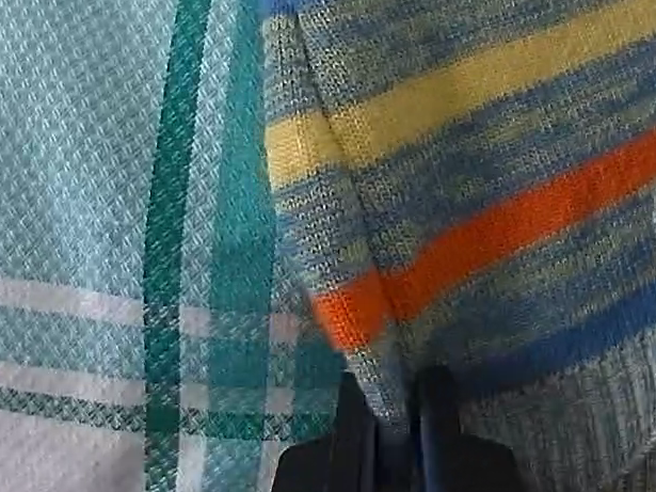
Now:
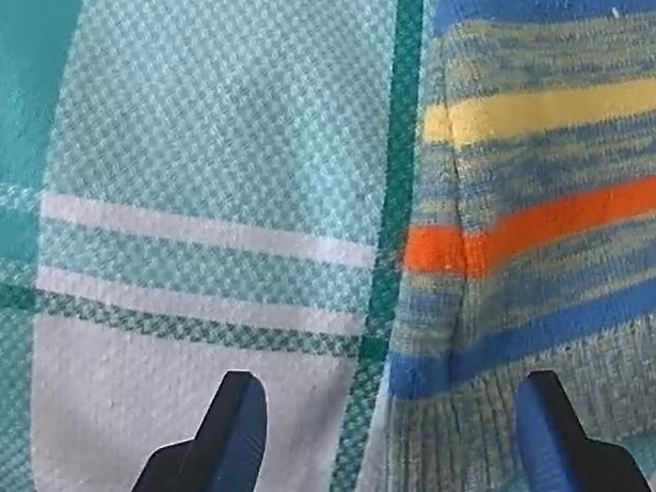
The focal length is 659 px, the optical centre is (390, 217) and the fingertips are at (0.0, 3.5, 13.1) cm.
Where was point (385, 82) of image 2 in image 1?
[157, 86]
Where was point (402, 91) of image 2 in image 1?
[178, 95]
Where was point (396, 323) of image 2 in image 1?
[184, 387]
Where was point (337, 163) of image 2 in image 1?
[87, 199]
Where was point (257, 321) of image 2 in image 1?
[22, 385]
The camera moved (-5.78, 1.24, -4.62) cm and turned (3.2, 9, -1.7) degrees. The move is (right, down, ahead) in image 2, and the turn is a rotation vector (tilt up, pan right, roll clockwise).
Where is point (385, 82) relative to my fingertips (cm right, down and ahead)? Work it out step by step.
Match in image 1: (157, 86)
Lens distortion: significant, but it mostly cancels in the depth
Without the rotation = (157, 86) rotated by (-3.2, -9, 1.7) degrees = (40, 107)
Disparity in x = 40 - 385 = -345 px
Pixels from centre = 40 - 390 = -350 px
Depth = (focal length * move right - pixels from centre * move ahead) / disparity = (659 * (-5.78) - (-350) * (-4.62)) / (-345) = (-3809.02 - 1617) / (-345) = -5426.02 / (-345) = 15.7 cm
Right of the camera = (x - centre x) * depth / focal length = (385 - 390) * 15.7 / 659 = -0.1 cm
Down from the camera = (y - centre y) * depth / focal length = (82 - 217) * 15.7 / 659 = -3.2 cm
Offset = (right, down, depth) - fingertips = (-0.1, -3.2, 15.7) - (0.0, 3.5, 13.1) = (-0.1, -6.7, 2.6) cm
Between the fingers? no
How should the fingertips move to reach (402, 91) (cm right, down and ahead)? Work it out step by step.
Match in image 1: (178, 95)
Lens distortion: small
Without the rotation = (178, 95) rotated by (-3.2, -9, 1.7) degrees = (63, 118)
Disparity in x = 63 - 402 = -339 px
Pixels from centre = 63 - 390 = -327 px
Depth = (focal length * move right - pixels from centre * move ahead) / disparity = (659 * (-5.78) - (-327) * (-4.62)) / (-339) = (-3809.02 - 1510.74) / (-339) = -5319.76 / (-339) = 15.7 cm
Right of the camera = (x - centre x) * depth / focal length = (402 - 390) * 15.7 / 659 = 0.3 cm
Down from the camera = (y - centre y) * depth / focal length = (91 - 217) * 15.7 / 659 = -3.0 cm
Offset = (right, down, depth) - fingertips = (0.3, -3.0, 15.7) - (0.0, 3.5, 13.1) = (0.3, -6.5, 2.6) cm
Between the fingers? no
